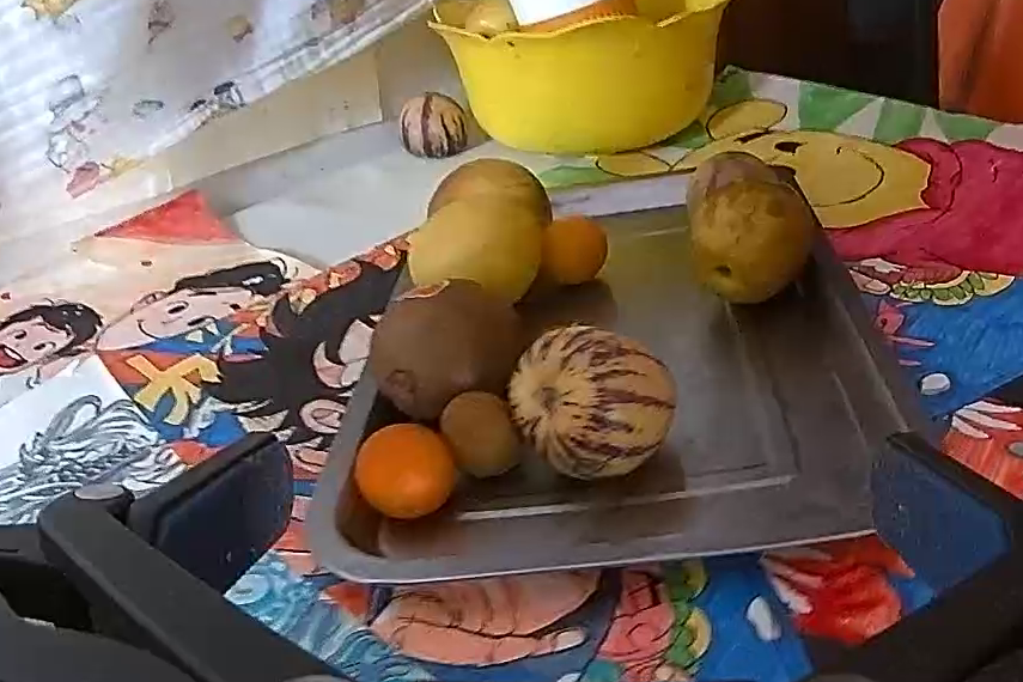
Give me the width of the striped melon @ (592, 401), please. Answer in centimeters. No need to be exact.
5 centimeters.
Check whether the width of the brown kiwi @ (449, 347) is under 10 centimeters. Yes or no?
Yes.
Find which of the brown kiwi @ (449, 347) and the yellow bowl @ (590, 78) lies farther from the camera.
The yellow bowl.
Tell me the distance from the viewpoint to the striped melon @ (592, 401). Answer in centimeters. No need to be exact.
27 centimeters.
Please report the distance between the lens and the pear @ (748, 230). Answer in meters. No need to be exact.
0.36 meters.
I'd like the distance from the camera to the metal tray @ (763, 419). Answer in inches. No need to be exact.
12 inches.
